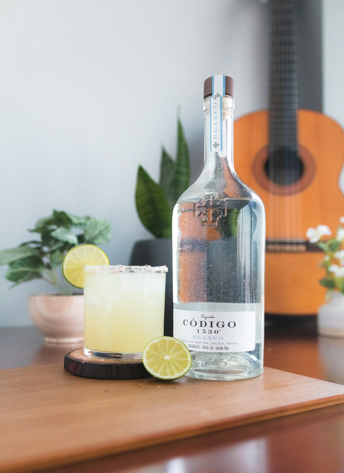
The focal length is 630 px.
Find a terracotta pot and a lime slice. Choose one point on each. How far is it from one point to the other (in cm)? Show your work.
Terracotta pot: at (58, 317), depth ≈ 82.4 cm
Lime slice: at (166, 358), depth ≈ 60.3 cm
Gap across the image ≈ 14.4 cm
Depth gap = 82.4 − 60.3 = 22.1 cm
Distance = √(gap across the image² + depth gap²) = √(14.4² + 22.1²) = 26.4 cm
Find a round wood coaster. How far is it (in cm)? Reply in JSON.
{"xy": [103, 367], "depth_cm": 60.9}
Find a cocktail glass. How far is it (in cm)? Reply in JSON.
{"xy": [122, 310], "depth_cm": 64.1}
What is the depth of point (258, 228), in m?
0.656
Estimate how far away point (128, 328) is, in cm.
64.0
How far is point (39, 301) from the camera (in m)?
0.827
